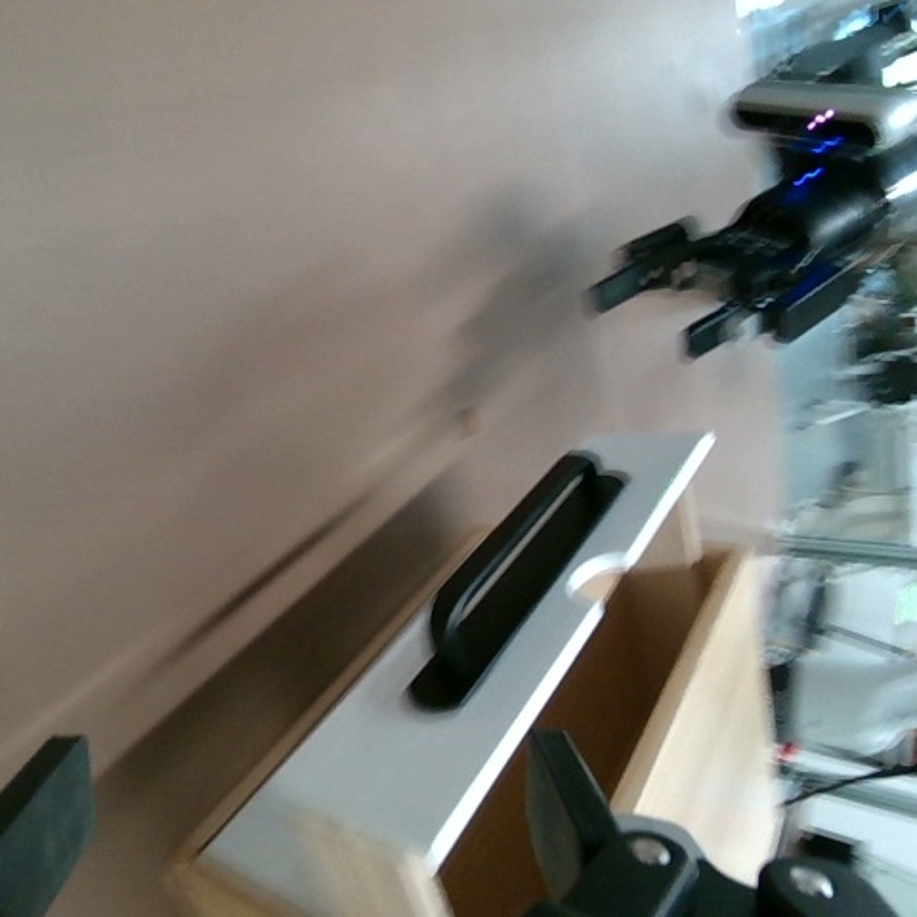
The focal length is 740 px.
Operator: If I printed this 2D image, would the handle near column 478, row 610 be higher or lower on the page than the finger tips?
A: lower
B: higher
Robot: B: higher
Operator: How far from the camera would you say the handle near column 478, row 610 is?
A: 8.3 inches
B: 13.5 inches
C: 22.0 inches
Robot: B: 13.5 inches
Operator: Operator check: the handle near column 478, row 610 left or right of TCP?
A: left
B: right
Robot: B: right
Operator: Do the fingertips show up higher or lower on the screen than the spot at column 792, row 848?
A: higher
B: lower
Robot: A: higher
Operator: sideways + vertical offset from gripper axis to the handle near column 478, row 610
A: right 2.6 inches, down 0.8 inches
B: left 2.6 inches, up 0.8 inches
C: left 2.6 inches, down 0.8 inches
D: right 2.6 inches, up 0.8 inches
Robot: A: right 2.6 inches, down 0.8 inches
